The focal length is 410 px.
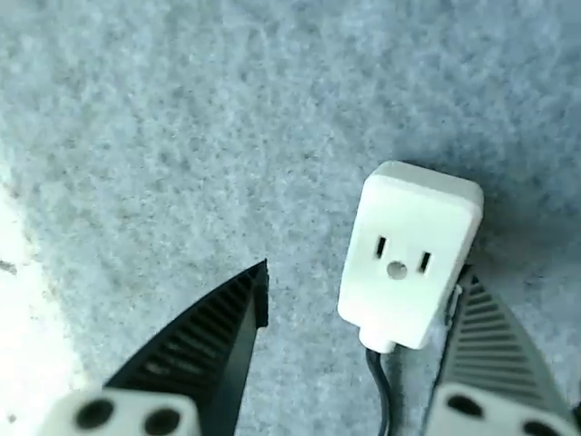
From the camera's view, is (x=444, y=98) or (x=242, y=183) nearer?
(x=444, y=98)

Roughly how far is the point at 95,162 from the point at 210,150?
48 millimetres

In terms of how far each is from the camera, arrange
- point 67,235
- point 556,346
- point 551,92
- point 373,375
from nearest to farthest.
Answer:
point 551,92, point 556,346, point 373,375, point 67,235

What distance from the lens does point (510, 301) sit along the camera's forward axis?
12.6 centimetres

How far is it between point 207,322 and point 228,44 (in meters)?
0.082

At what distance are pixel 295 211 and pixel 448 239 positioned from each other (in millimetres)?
51

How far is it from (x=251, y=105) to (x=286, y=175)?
2.5cm

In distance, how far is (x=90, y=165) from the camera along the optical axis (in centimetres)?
15.4

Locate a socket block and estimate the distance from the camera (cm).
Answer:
[408, 250], 11.0 cm

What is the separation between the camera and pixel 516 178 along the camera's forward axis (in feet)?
0.377

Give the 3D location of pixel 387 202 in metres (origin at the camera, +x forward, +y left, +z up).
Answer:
(0.107, -0.026, 0.004)

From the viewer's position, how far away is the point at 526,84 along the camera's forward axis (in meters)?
0.107

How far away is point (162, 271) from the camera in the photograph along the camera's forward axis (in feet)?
0.529

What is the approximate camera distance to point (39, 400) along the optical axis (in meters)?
0.215

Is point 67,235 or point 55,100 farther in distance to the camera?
point 67,235

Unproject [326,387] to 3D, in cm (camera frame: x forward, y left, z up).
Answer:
(15.7, -1.4, -6.5)

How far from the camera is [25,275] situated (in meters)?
0.185

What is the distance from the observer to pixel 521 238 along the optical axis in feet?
0.392
